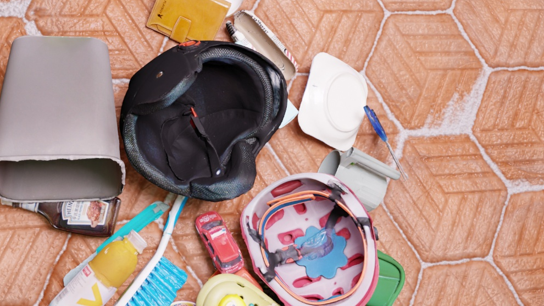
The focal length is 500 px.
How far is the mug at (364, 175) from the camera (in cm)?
91.9
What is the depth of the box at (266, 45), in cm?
95.6
